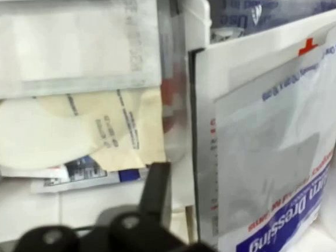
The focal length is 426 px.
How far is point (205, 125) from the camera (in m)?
0.174
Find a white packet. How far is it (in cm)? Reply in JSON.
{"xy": [268, 173], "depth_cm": 20.6}
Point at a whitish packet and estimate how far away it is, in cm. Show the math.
Location: (47, 47)
Opposite edges: (44, 0), (51, 94)
Apparent size = sqrt((51 - 44)**2 + (94 - 0)**2) = 94 px
Real size ~ 3.7 cm
Depth = focal length * real size / apparent size = 426 * 3.7 / 94 = 16.8 cm
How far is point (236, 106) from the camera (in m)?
0.179
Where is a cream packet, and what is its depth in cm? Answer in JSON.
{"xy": [134, 127], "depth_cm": 19.4}
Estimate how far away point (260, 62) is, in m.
0.178
